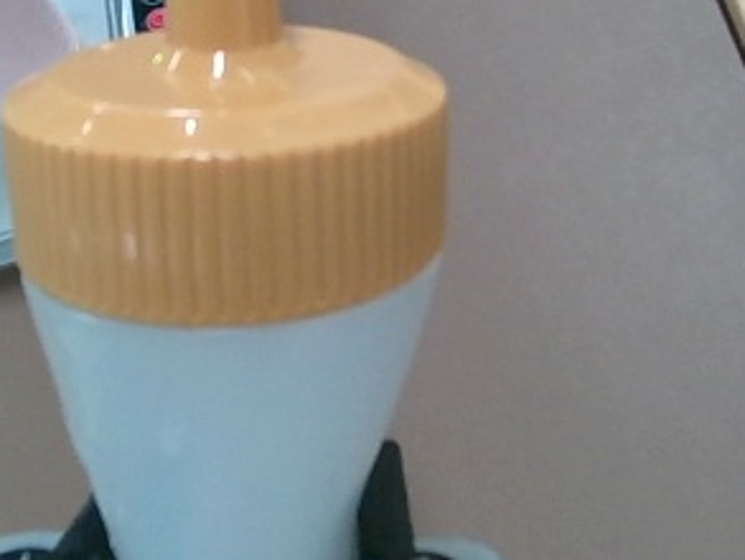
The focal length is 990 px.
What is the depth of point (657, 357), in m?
0.369
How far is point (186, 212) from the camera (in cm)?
9.1
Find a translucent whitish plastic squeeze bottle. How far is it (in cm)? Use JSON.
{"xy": [230, 174], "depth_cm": 9.0}
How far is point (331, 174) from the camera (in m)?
0.093
